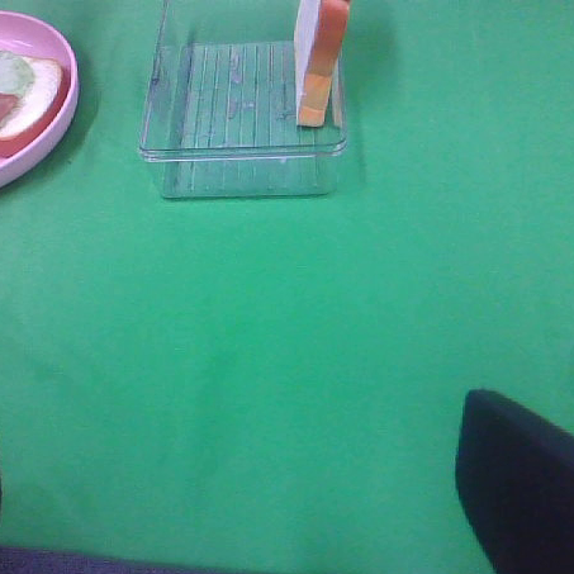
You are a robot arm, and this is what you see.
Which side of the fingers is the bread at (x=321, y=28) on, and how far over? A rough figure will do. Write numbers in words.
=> Seven centimetres right
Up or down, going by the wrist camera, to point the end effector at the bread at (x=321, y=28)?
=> Up
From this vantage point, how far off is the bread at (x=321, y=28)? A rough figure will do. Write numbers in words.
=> Thirty-nine centimetres
